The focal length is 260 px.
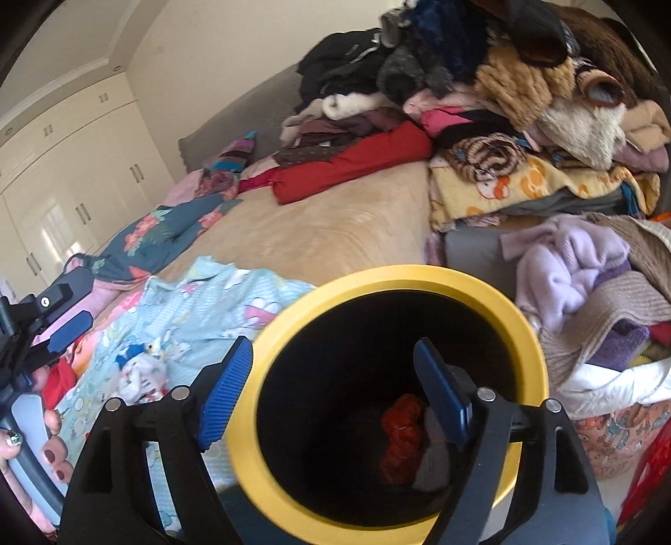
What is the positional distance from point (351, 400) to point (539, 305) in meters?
0.313

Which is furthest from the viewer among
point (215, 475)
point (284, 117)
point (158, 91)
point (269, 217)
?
point (158, 91)

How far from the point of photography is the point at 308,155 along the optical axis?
74.9 centimetres

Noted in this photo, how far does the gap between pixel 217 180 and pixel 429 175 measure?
1062 millimetres

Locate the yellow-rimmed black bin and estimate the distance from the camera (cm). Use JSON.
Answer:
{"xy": [268, 356], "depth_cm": 25.1}

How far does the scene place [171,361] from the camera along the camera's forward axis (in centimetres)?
31.9

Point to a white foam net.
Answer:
(432, 461)

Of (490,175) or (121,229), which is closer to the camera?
(490,175)

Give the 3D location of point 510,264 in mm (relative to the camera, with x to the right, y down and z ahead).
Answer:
(458, -29, 555)

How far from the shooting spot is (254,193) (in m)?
1.158

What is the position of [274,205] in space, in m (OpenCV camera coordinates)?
(-0.198, -0.232, 0.818)

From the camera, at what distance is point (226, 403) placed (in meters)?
0.082

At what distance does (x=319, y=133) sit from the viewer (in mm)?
764

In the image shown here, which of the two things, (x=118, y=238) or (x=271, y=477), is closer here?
(x=271, y=477)

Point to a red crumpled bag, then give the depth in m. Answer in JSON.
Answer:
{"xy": [399, 436], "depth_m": 0.290}

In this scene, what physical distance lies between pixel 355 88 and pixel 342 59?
0.196 metres

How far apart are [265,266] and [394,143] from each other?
0.493 meters

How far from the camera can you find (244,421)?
0.629 feet

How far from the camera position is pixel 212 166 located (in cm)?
147.8

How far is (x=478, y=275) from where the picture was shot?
63.7cm
